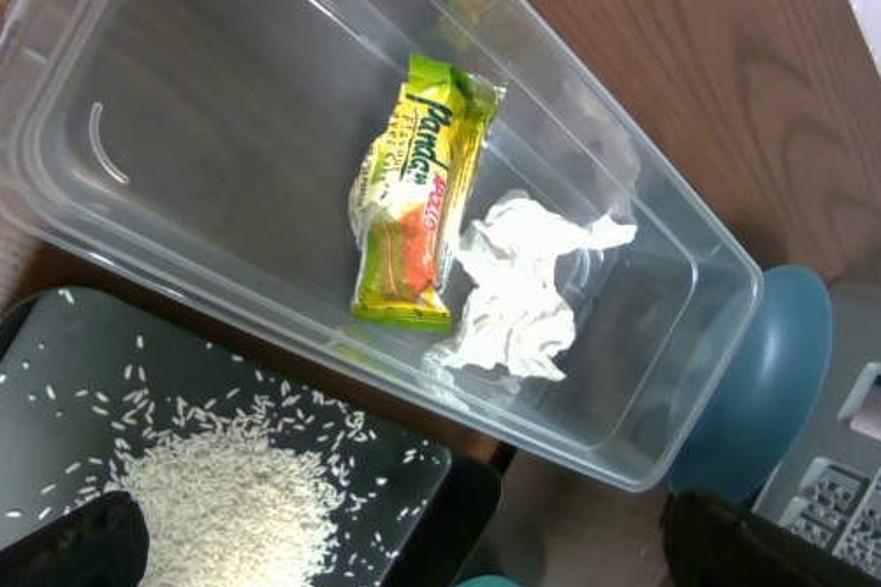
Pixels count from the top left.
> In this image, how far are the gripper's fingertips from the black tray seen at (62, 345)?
About 201 mm from the black tray seen at (62, 345).
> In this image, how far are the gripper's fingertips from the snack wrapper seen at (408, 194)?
About 179 mm from the snack wrapper seen at (408, 194).
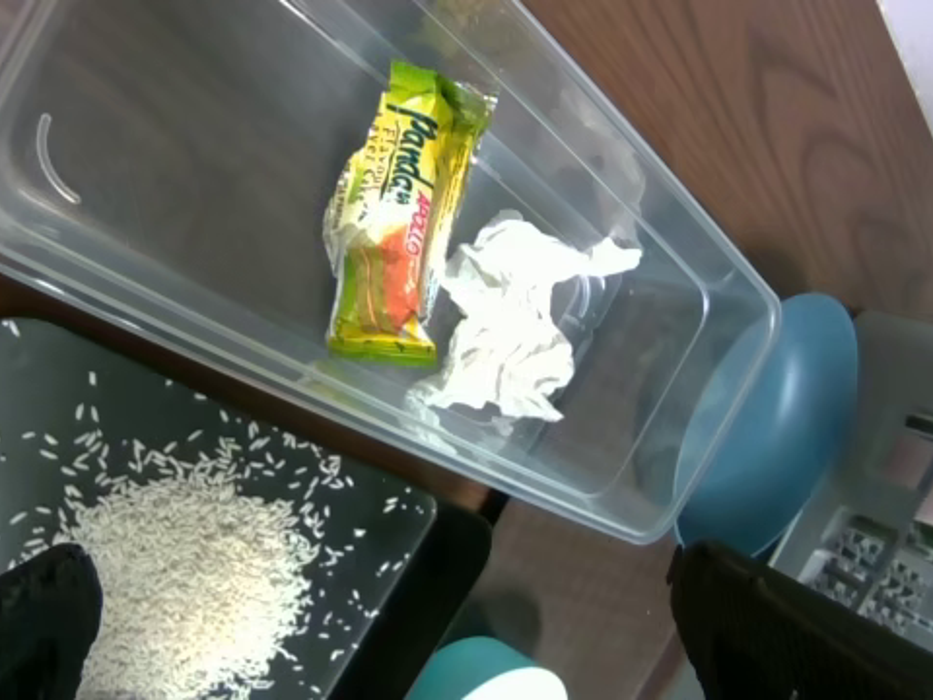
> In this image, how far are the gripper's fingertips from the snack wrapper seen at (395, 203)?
About 180 mm from the snack wrapper seen at (395, 203).
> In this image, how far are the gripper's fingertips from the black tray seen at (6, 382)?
About 201 mm from the black tray seen at (6, 382).
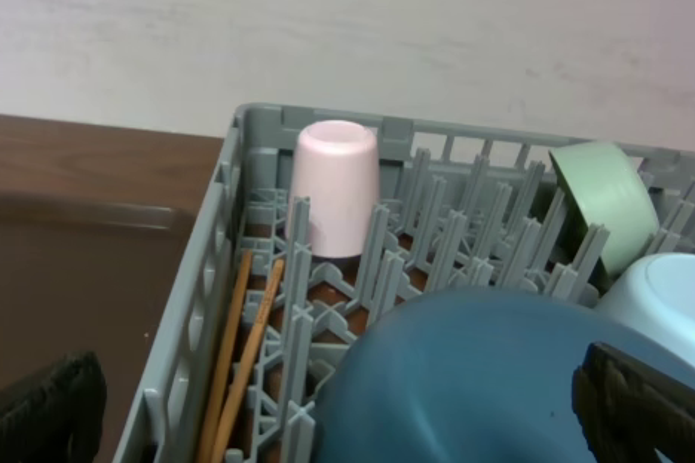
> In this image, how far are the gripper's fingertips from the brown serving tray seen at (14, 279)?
About 337 mm from the brown serving tray seen at (14, 279).
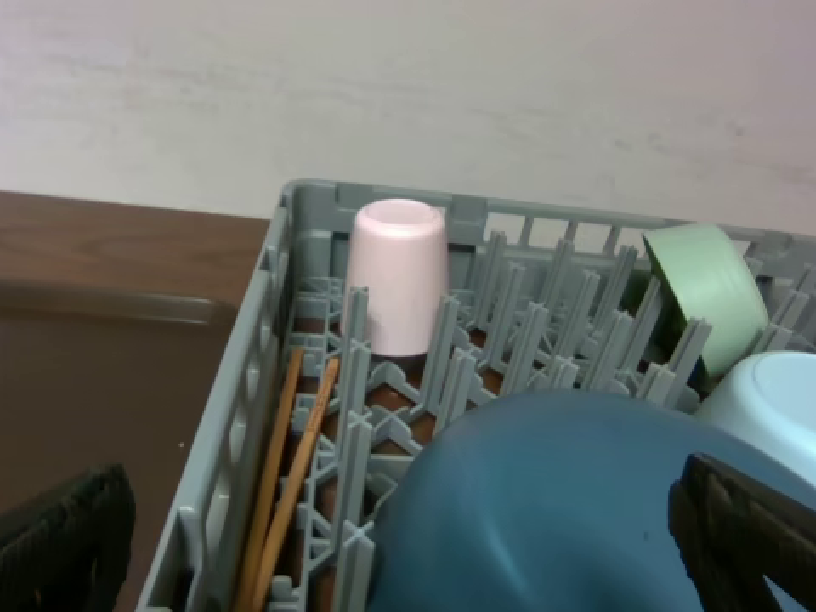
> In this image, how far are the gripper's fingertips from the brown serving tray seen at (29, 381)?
About 337 mm from the brown serving tray seen at (29, 381).
